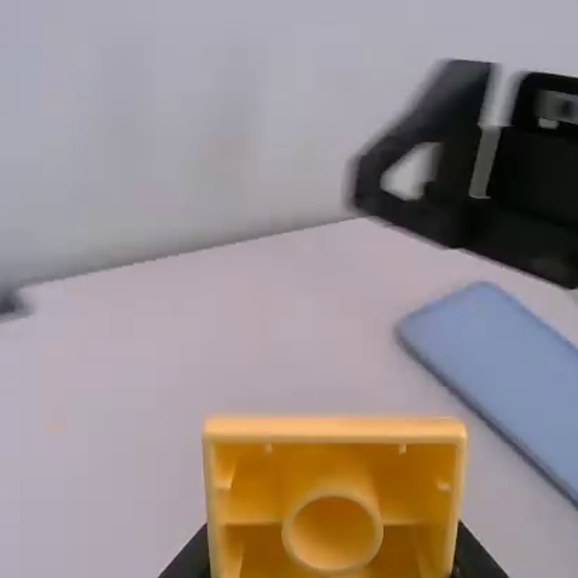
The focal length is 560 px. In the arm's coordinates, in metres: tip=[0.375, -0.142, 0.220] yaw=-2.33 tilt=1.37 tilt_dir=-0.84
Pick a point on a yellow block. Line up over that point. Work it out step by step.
Yellow block: at (333, 570)
Spot straight below the gripper: (330, 547)
Gap right in the image ≈ -0.005 m
Gap up in the image ≈ -0.012 m
Image right, in the arm's axes = (cos(yaw), sin(yaw)) = (cos(-2.33), sin(-2.33)) = (-0.688, -0.725)
Image up, in the arm's axes = (-sin(yaw), cos(yaw)) = (0.725, -0.688)
Move = gap right · image right + gap up · image up = -0.005 · (-0.688, -0.725) + (-0.012) · (0.725, -0.688) = (-0.005, 0.012) m
New position = tip + move = (0.375, -0.142) + (-0.005, 0.012) = (0.370, -0.130) m
Distance to move = √((-0.005)² + 0.012²) = 0.013 m
Lined up before moving (within 0.02 m)? 0.013 < 0.02, so yes
